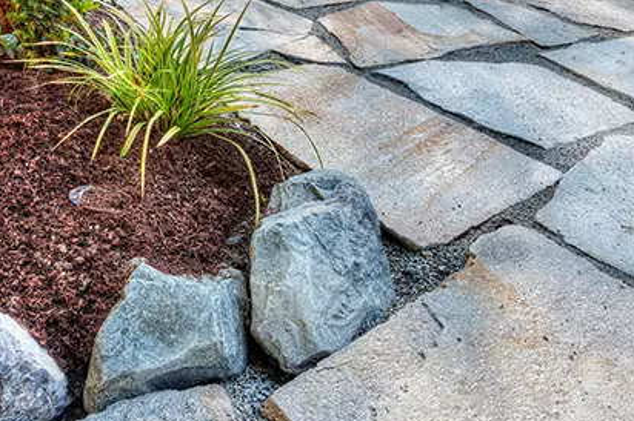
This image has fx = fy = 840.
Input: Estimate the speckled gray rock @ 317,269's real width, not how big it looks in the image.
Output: 0.22 m.
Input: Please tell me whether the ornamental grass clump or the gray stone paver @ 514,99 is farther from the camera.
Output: The gray stone paver.
